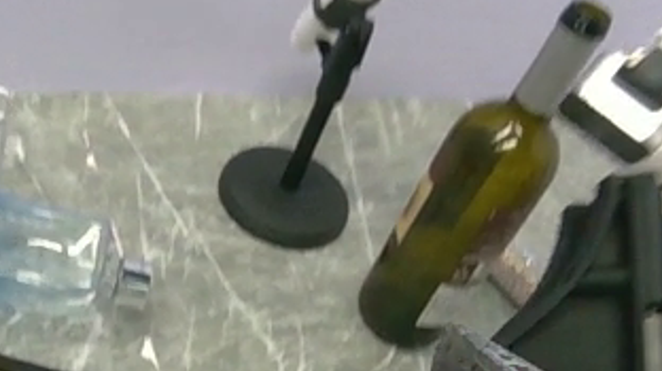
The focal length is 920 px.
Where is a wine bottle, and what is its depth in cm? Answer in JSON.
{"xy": [486, 179], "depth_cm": 59.7}
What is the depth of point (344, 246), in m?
0.780
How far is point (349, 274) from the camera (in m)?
0.756
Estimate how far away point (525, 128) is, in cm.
58.2
